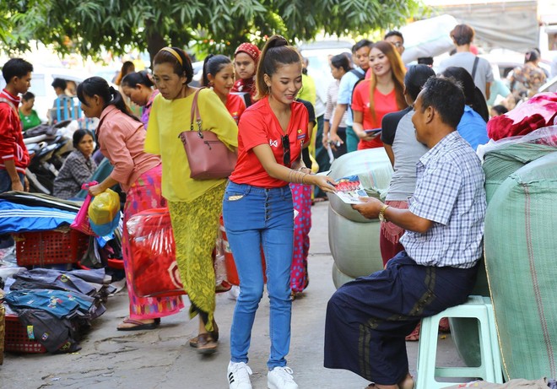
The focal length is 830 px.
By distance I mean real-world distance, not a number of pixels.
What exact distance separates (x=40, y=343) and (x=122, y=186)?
1.15m

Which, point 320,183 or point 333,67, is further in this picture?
point 333,67

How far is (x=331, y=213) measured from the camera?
5.77 meters

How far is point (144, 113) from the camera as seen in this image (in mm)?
6926

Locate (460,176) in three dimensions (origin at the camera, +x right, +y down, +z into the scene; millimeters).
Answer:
(784, -76, 3557)

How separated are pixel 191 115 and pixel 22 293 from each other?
1729mm

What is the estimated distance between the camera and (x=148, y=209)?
547 cm

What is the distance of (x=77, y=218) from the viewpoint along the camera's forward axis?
5.88 metres

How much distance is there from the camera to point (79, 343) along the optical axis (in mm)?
5516

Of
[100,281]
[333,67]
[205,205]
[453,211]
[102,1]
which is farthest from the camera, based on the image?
[333,67]

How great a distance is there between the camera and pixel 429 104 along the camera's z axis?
12.2 feet

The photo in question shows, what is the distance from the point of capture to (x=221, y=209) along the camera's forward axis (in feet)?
16.7

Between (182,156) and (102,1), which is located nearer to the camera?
(182,156)

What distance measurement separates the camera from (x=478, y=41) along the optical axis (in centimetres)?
1927

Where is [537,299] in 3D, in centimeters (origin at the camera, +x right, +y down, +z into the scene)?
(103, 42, 327)

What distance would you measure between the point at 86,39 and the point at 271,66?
187 inches

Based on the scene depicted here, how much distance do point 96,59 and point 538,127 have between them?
21.8ft

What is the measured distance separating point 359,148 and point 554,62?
3.18 metres

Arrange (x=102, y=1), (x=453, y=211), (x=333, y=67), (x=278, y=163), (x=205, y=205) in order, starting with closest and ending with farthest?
(x=453, y=211) < (x=278, y=163) < (x=205, y=205) < (x=102, y=1) < (x=333, y=67)

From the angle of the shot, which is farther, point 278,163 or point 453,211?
point 278,163

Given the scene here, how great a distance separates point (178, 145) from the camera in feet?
16.2

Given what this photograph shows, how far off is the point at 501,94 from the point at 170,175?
5449 millimetres

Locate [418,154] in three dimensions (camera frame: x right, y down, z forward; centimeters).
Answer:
(74, -21, 439)
